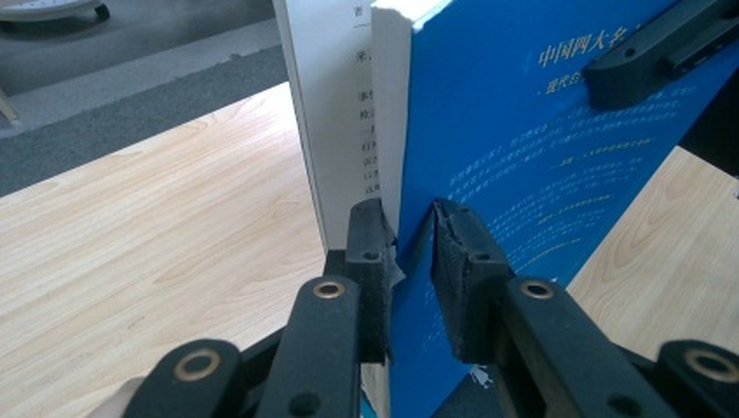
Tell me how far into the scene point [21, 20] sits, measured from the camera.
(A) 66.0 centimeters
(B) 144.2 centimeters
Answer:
B
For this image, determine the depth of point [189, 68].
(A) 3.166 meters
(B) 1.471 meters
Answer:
B
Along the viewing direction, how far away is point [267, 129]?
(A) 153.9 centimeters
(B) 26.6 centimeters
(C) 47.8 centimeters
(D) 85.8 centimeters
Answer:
C
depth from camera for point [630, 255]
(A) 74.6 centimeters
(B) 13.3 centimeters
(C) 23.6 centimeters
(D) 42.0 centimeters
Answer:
D
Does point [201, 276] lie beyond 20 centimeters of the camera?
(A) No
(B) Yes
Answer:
B
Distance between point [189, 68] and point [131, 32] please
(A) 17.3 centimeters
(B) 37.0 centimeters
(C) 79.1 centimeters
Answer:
B
